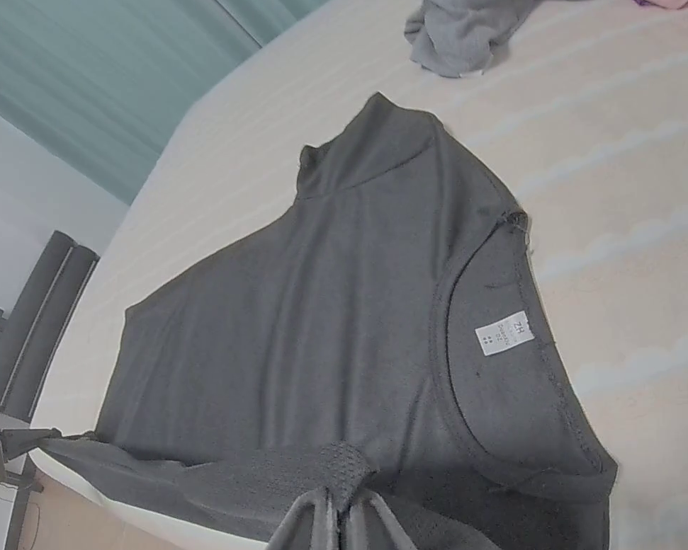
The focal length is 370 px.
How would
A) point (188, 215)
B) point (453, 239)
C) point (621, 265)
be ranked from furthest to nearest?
point (188, 215) → point (453, 239) → point (621, 265)

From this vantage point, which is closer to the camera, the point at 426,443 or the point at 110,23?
the point at 426,443

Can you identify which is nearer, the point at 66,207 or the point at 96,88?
the point at 96,88

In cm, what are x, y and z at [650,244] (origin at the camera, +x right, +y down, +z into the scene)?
(18.4, -2.1, 18.4)

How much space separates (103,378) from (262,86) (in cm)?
77.3

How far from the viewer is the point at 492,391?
0.648ft

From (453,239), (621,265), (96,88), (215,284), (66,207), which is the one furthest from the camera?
(66,207)

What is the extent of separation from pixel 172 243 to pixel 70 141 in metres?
2.190

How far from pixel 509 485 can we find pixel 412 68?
483 mm

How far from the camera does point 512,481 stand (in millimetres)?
161

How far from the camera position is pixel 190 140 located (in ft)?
3.455

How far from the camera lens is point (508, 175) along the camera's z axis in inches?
10.84

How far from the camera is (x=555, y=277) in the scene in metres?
0.212

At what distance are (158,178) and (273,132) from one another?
635 mm

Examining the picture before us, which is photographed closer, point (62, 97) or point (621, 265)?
point (621, 265)

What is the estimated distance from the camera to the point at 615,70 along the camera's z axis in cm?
26.1

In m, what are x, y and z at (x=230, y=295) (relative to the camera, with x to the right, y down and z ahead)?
(-0.130, 0.023, 0.409)

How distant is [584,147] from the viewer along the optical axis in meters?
0.245

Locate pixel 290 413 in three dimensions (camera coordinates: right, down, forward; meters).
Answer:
(-0.042, 0.107, 0.272)

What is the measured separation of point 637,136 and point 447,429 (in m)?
0.248

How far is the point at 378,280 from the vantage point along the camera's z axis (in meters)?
0.294

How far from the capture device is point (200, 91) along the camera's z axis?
5.682ft

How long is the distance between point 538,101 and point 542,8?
7.97 inches
